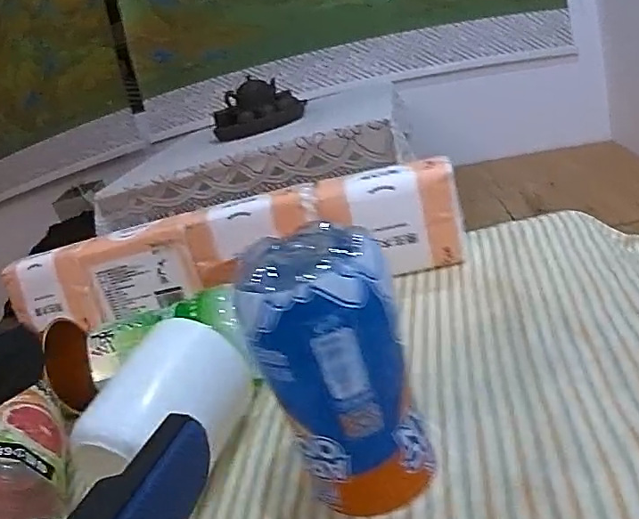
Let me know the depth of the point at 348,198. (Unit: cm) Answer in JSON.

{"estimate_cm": 43.4}

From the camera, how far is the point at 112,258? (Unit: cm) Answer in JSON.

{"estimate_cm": 47.9}

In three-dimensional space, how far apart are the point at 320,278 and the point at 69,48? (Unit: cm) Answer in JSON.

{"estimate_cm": 199.5}

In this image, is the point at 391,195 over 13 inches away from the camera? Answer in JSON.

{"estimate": true}

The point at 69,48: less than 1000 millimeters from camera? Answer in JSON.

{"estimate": false}

